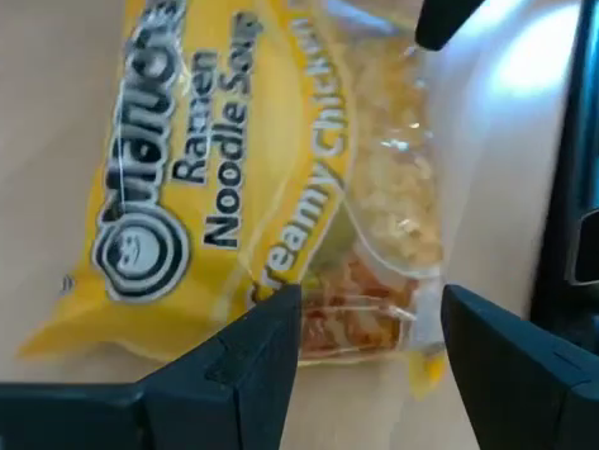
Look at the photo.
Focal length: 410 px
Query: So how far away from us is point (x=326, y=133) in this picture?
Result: 12.1 centimetres
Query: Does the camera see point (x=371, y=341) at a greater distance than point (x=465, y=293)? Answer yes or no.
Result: yes
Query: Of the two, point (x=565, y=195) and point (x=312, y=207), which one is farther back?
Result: point (x=565, y=195)
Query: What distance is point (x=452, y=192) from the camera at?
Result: 19.0 centimetres
